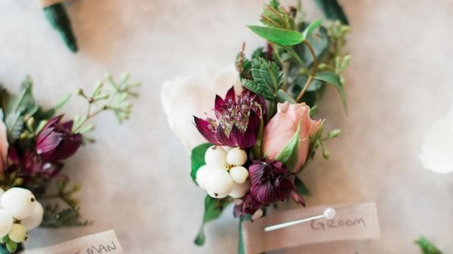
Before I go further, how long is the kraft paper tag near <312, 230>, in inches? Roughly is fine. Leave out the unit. 2
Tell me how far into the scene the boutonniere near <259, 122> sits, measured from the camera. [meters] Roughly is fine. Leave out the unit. 0.40
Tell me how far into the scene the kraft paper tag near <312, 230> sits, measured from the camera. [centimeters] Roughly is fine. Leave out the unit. 44
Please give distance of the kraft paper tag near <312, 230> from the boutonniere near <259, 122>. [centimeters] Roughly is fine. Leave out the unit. 6
